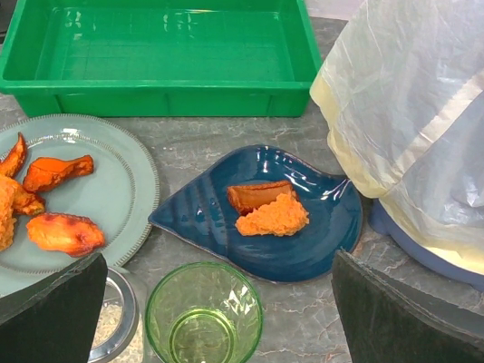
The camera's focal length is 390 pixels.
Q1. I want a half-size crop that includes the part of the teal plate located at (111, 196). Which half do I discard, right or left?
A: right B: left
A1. A

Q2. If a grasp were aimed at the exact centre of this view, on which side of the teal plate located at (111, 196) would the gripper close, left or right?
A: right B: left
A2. A

